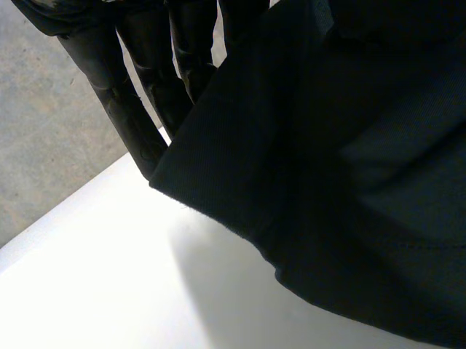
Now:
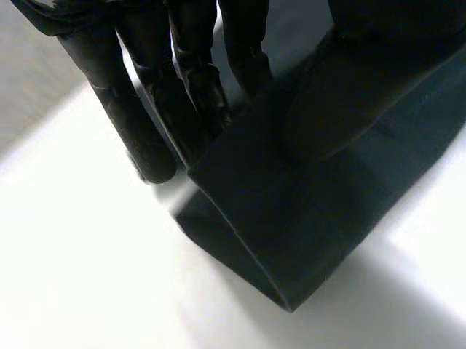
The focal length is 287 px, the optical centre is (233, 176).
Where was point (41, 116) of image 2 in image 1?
[97, 169]
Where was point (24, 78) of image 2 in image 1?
[86, 123]
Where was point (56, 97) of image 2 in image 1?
[118, 147]
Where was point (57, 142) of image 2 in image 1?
[109, 202]
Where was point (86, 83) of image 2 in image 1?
hidden
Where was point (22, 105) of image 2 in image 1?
[78, 154]
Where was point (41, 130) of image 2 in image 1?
[93, 185]
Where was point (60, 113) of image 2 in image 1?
[120, 166]
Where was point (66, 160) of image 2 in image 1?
[118, 230]
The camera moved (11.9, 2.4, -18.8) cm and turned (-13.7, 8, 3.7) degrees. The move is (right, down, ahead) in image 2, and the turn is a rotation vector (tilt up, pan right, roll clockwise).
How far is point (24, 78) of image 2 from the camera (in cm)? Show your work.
Match in image 1: (86, 123)
Lens distortion: small
Without the rotation = (86, 123) rotated by (13.7, -8, -3.7) degrees = (10, 51)
Parallax in y = 51 - 78 = -27 px
Pixels from centre = 51 - 176 = -125 px
Depth = (focal length * move down - pixels from centre * move ahead) / parallax = (287 * 2.4 - (-125) * (-18.8)) / (-27) = (688.8 - 2350) / (-27) = -1661.2 / (-27) = 61.5 cm
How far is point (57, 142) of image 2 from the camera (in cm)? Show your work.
Match in image 1: (109, 202)
Lens distortion: small
Without the rotation = (109, 202) rotated by (13.7, -8, -3.7) degrees = (57, 142)
Parallax in x = 57 - 57 = 0 px, too small to triangulate
Depth ≈ 56.7 cm
